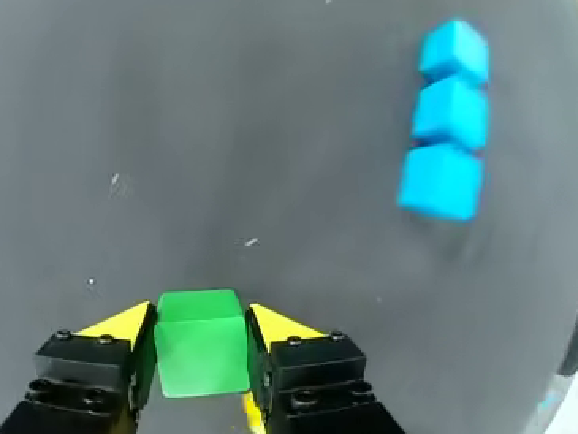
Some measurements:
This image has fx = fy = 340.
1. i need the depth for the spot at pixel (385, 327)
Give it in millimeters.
180
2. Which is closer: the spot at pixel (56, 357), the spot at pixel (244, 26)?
spot at pixel (56, 357)
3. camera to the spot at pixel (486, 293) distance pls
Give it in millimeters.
210
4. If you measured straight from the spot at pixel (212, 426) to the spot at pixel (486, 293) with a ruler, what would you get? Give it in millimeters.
199
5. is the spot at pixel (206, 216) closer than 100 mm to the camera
no
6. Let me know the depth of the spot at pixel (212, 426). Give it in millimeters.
154
